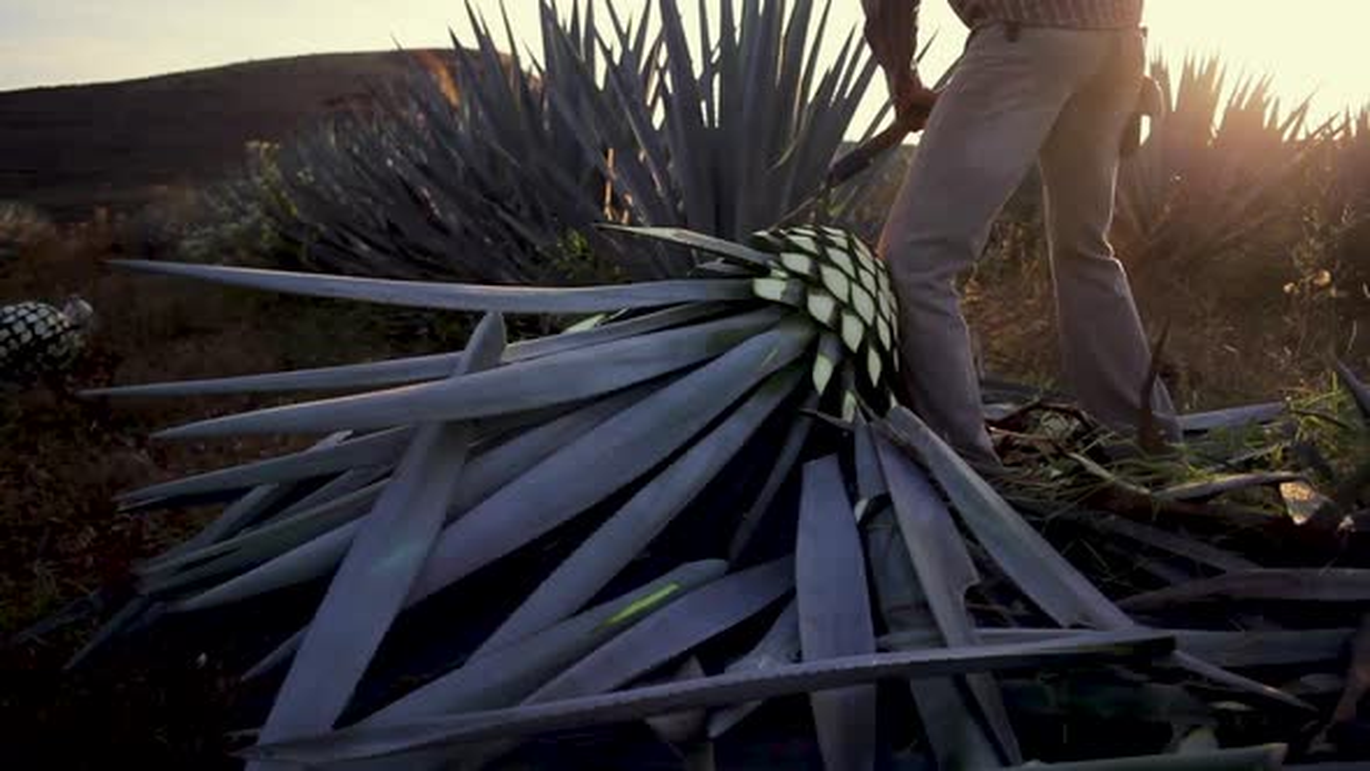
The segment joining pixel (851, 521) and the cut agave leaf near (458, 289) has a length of 0.85 m.
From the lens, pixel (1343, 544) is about 3.55 m away.
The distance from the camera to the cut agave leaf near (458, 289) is 3.81 m.
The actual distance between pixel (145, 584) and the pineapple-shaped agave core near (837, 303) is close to 1.42 m.
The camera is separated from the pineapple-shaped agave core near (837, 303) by 4.01 m.
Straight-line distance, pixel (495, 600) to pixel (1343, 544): 1.51 m.
